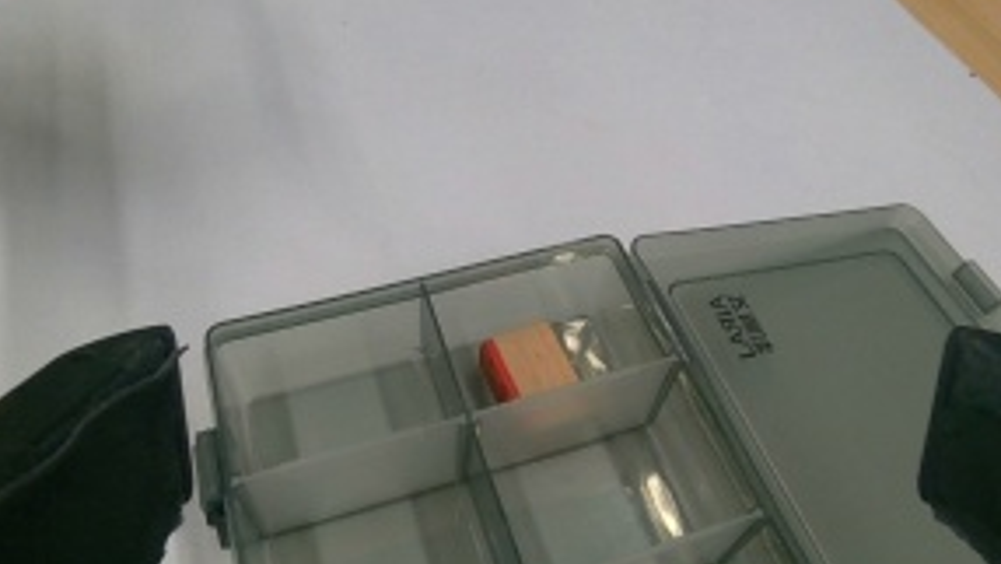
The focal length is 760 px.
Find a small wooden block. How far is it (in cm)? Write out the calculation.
Pixel: (523, 359)
Opposite edges: (485, 373), (563, 350)
Size in the image = √((563 − 485)² + (373 − 350)²) = 81 px
Physical size ≈ 2.6 cm
Distance from the camera = focal length × physical size / size in the image = 760 × 2.6 / 81 = 24.4 cm
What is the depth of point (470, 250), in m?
0.29
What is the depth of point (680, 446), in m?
0.24
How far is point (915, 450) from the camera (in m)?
0.25
